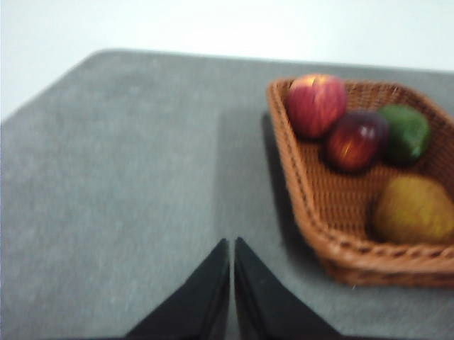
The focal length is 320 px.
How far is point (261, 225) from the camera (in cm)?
28.2
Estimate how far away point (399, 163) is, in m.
0.343
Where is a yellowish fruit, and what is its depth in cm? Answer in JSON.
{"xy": [414, 209], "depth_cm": 23.2}
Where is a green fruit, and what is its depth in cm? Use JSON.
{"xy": [406, 132], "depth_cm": 32.8}
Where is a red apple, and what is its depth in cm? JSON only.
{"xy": [316, 105], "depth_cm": 35.1}
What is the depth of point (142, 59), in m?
0.641
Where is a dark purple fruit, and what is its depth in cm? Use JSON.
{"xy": [355, 140], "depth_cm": 30.8}
